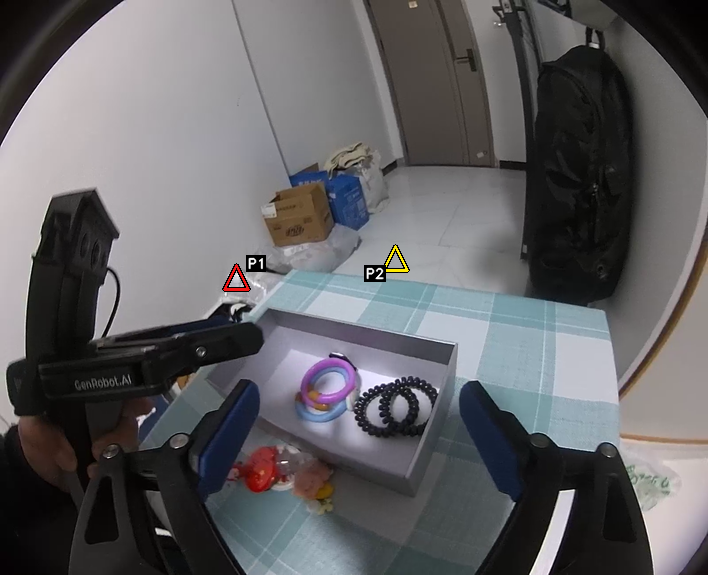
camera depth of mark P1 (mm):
1068
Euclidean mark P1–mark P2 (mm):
692
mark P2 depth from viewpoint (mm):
1185
